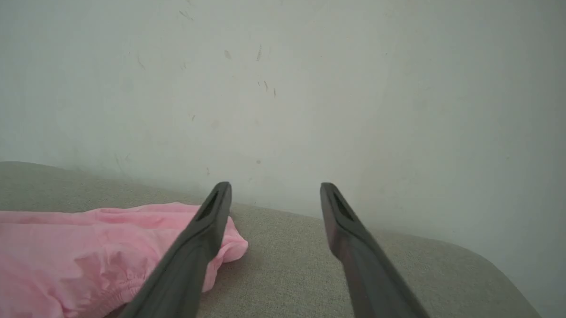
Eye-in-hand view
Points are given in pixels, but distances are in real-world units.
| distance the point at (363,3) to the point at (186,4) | 0.297m |
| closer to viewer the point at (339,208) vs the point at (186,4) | The point at (339,208) |
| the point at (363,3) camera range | 0.360m |
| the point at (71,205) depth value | 0.358m |
